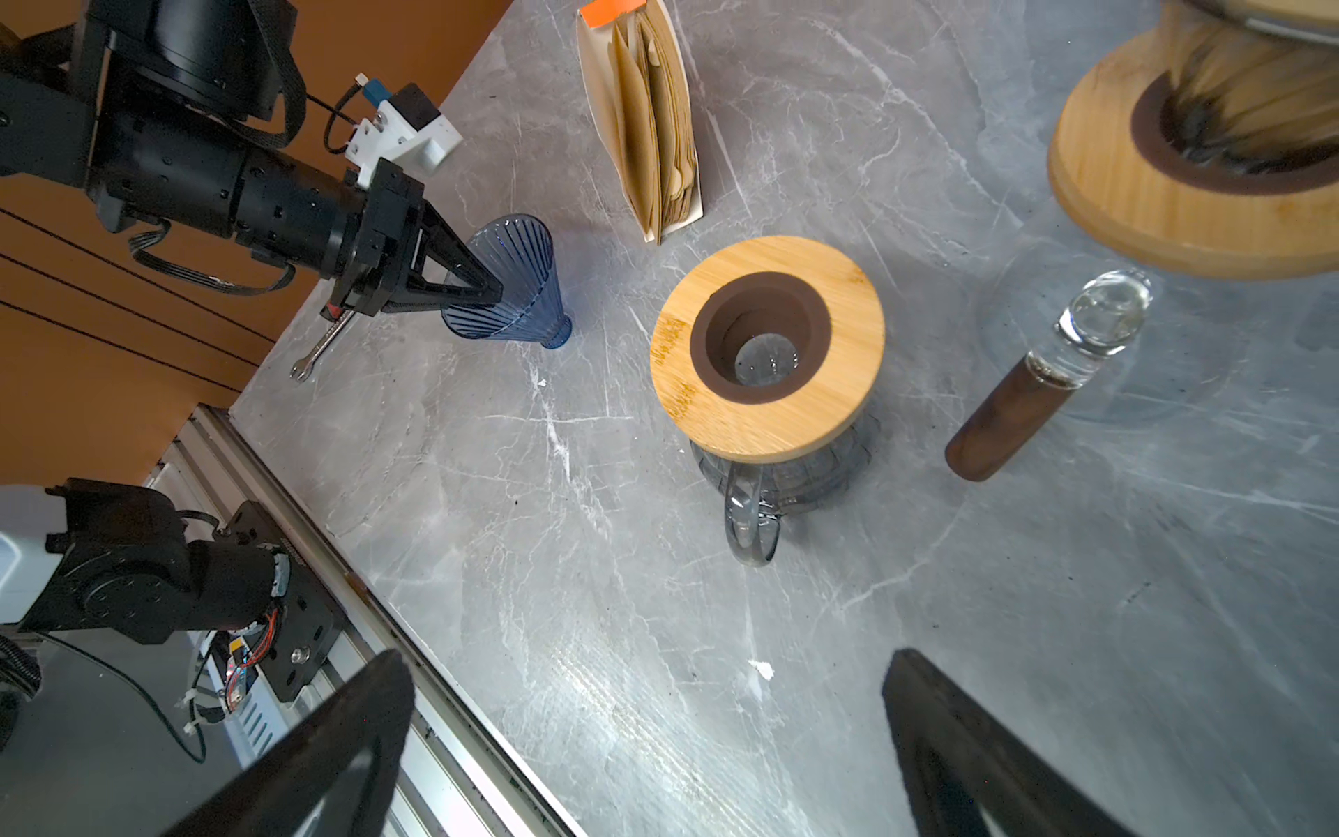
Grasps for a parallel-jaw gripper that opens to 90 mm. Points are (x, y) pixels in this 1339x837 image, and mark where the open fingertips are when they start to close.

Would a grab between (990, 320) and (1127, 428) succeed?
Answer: Yes

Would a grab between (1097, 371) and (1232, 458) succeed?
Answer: No

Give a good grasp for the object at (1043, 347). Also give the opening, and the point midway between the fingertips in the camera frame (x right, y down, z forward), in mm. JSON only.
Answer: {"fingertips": [[997, 344], [1105, 418]], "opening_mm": 43, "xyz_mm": [154, -10, 182]}

